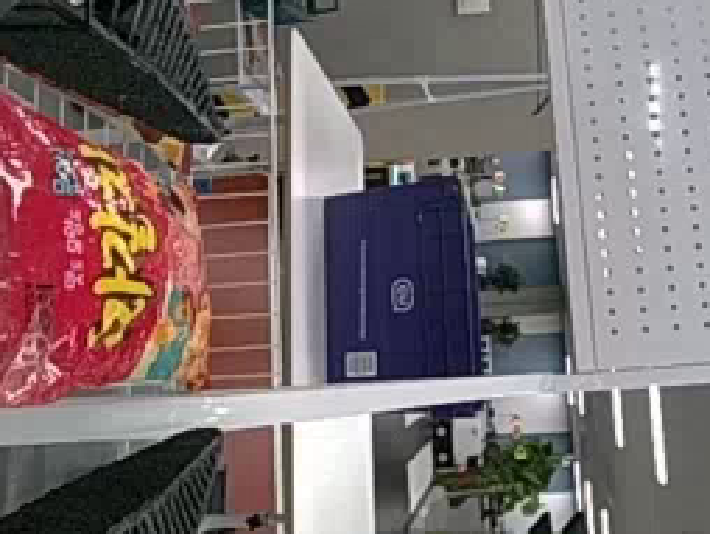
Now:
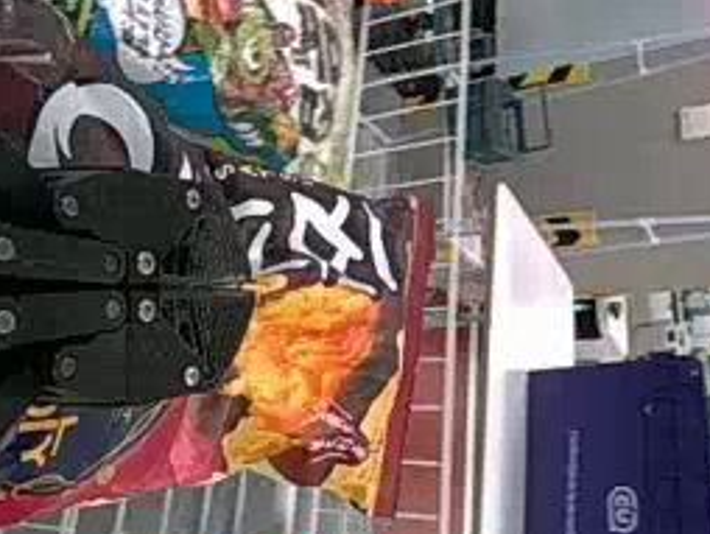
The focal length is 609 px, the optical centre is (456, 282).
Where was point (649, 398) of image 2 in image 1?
[421, 209]
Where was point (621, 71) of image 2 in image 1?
out of view
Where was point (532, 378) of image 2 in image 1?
[327, 203]
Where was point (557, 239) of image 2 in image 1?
[349, 102]
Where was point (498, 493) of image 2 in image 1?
[303, 288]
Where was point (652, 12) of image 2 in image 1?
out of view
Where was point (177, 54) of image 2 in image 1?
out of view
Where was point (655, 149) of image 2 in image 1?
[435, 22]
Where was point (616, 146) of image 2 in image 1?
[401, 17]
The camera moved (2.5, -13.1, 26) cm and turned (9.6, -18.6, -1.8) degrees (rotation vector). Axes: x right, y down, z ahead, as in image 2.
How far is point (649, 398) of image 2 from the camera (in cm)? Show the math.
In image 1: (421, 209)
Lens distortion: small
With the camera's turn undone = (421, 209) rotated by (-9.6, 18.6, 1.8) degrees = (624, 314)
Shift in y = 314 - 398 = -84 px
Pixels from centre = 314 - 282 = 32 px
Depth = (focal length * move down - pixels from centre * move ahead) / shift = (609 * (-13.1) - 32 * 26) / (-84) = (-7977.9 - 832) / (-84) = -8809.9 / (-84) = 104.9 cm
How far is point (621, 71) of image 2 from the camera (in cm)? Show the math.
In image 1: out of view, so can't triangulate
Estimated depth ≈ 224.2 cm
